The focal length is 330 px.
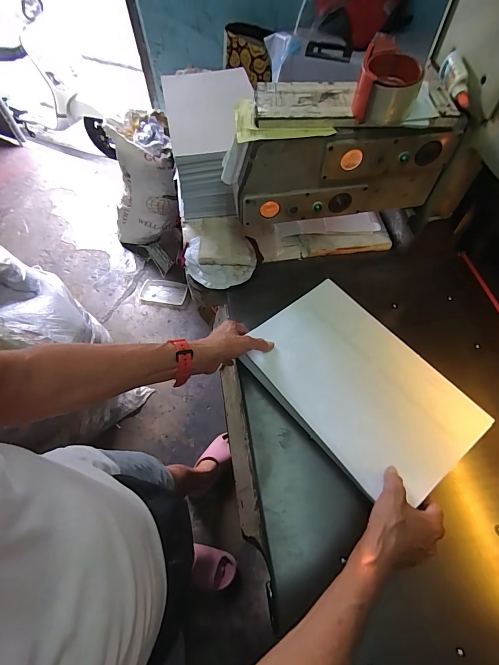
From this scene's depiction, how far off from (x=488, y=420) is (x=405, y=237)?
0.408m

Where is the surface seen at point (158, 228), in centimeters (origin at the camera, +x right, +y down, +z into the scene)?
(-52.8, -60.3, 193.5)

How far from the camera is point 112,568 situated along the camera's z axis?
0.303 m

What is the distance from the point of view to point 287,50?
3.412 feet

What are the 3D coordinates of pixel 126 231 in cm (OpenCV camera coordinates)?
(-74.5, -61.1, 201.0)

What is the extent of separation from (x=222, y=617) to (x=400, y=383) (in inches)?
42.86

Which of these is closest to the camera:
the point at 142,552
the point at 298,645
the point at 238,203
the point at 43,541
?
the point at 43,541

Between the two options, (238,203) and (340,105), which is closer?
(340,105)

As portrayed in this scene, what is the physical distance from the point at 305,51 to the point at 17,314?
1.192 m

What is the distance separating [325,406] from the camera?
533 mm

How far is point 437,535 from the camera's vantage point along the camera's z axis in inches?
15.60

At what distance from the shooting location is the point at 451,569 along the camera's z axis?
0.464 meters

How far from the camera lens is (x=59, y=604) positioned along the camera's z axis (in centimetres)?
24.0

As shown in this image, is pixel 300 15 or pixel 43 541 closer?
pixel 43 541

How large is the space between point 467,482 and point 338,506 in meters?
0.209

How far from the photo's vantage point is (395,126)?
519 mm

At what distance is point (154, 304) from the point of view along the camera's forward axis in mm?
1831

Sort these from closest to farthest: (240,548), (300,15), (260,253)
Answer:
(260,253) < (300,15) < (240,548)

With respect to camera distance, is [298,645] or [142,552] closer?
[298,645]

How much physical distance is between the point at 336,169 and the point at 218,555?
1.268m

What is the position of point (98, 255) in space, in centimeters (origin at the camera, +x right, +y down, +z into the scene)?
(-93.3, -47.5, 206.0)

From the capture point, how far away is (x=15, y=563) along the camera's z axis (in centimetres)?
21.3

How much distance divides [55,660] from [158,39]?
1983 millimetres
